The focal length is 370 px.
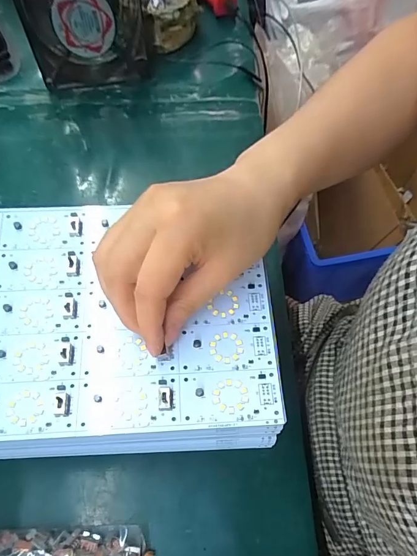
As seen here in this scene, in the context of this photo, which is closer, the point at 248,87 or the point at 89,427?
the point at 89,427

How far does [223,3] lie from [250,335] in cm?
48.1

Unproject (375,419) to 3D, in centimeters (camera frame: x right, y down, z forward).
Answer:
(8.7, 7.5, 17.9)

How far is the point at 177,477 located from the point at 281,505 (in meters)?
0.087

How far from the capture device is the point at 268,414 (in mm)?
205

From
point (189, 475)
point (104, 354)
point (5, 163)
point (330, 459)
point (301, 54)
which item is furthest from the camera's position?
point (301, 54)

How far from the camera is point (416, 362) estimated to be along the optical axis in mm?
166

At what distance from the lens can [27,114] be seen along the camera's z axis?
0.478 metres

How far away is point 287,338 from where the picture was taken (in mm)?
436

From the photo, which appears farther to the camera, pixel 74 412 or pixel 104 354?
pixel 104 354

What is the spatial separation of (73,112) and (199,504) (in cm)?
43.5

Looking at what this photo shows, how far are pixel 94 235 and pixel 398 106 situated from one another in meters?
0.241

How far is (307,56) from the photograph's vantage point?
893mm

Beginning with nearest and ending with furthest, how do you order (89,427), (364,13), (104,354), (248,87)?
(89,427)
(104,354)
(248,87)
(364,13)

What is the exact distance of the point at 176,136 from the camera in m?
0.463

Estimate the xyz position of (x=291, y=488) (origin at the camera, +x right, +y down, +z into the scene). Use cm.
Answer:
(6.9, 17.9, 27.7)

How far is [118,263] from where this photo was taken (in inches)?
8.33

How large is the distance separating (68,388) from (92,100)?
0.381 m

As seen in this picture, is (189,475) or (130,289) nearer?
(130,289)

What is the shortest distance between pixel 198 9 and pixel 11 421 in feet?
1.706

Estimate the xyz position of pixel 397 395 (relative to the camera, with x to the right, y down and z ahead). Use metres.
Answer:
(0.093, 0.060, 0.173)

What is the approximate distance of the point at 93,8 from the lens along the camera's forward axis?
451 mm

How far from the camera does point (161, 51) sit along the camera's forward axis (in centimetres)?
54.1
